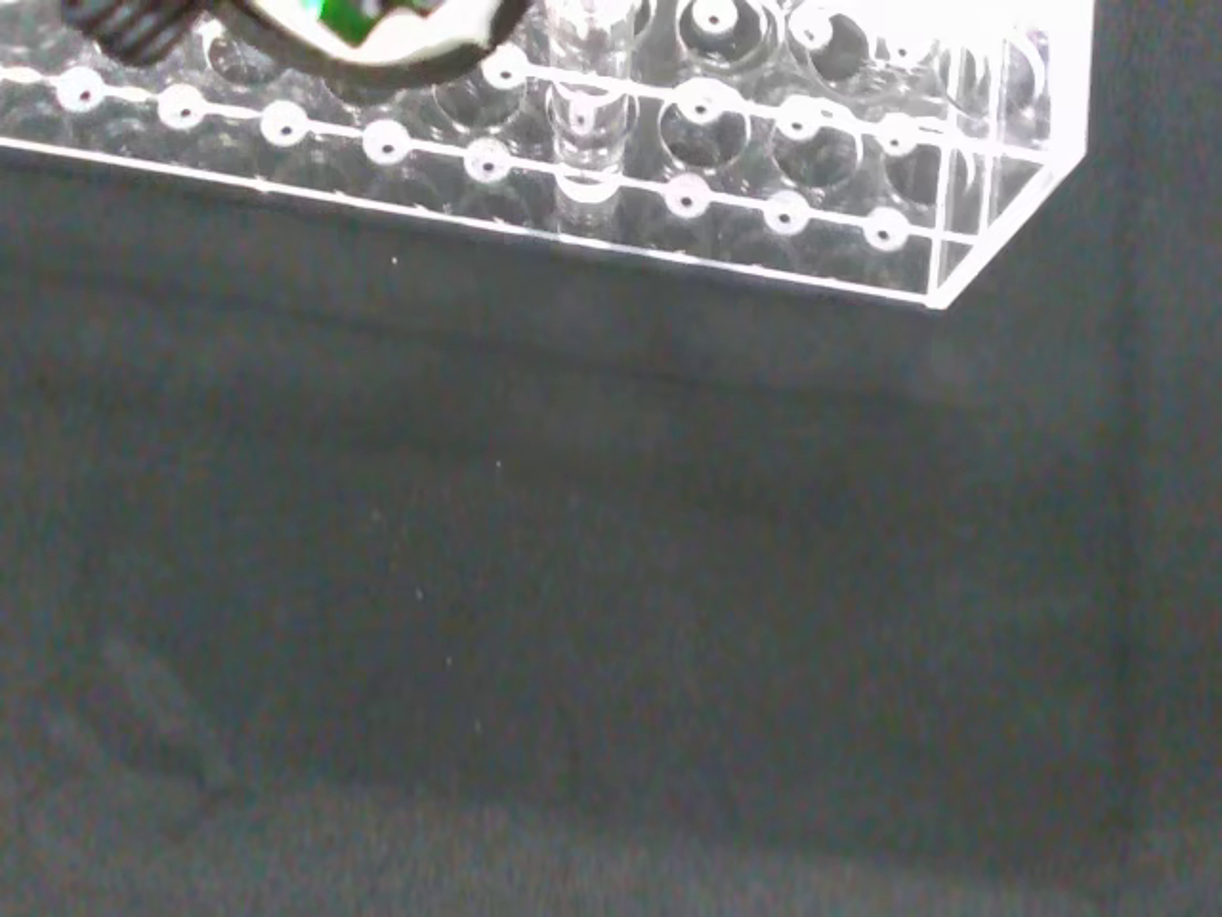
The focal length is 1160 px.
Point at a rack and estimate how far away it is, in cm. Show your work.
Pixel: (766, 190)
Edges: (33, 154), (1083, 154)
Apparent span = 1083 - 33 = 1050 px
True span ≈ 22.8 cm
Distance from the camera = focal length × true span / apparent span = 1160 × 22.8 / 1050 = 25.2 cm
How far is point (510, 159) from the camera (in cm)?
27.0
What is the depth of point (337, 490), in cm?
26.0
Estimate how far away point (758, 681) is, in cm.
25.5
